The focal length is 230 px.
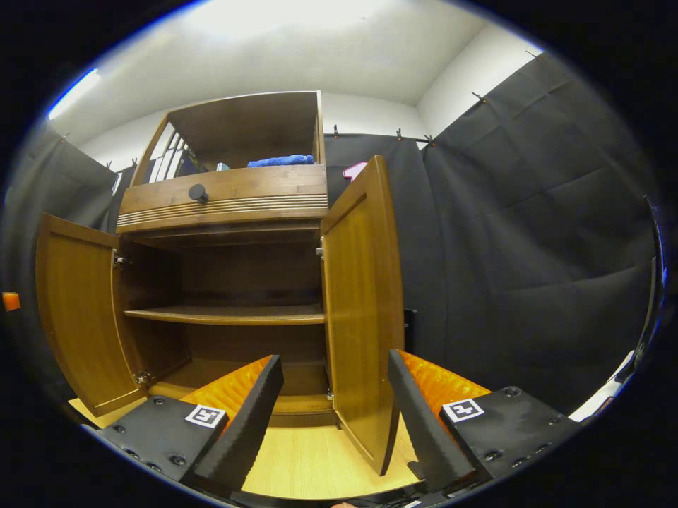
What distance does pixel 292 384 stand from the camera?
616 millimetres

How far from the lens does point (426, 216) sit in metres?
1.122

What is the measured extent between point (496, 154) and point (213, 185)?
1122mm

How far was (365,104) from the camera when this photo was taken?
2.050 m

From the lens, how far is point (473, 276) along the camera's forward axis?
89.6 cm

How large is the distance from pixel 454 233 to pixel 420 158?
1.898 ft

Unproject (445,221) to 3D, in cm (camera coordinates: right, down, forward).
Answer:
(56.8, -20.1, 110.1)

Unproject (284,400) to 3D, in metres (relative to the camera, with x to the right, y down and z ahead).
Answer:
(-0.155, 0.491, 0.521)

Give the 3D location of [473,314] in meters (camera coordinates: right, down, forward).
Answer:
(0.611, 0.303, 0.856)

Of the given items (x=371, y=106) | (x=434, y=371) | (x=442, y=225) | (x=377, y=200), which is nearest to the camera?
(x=434, y=371)

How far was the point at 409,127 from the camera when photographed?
2.024m

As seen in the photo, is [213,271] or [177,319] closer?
[177,319]

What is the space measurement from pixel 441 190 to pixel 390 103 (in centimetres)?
193.1

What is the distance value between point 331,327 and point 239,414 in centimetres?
37.8

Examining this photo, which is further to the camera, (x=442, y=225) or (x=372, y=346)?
(x=442, y=225)

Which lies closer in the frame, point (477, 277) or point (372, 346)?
point (372, 346)

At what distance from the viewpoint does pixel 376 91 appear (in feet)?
6.717

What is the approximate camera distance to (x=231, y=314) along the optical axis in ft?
1.618

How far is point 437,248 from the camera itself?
1.094m

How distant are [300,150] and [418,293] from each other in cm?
92.5

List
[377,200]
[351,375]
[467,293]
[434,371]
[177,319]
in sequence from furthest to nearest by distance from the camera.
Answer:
[467,293] → [177,319] → [351,375] → [377,200] → [434,371]

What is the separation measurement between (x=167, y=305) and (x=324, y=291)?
1.849ft

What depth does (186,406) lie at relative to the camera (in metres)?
0.056
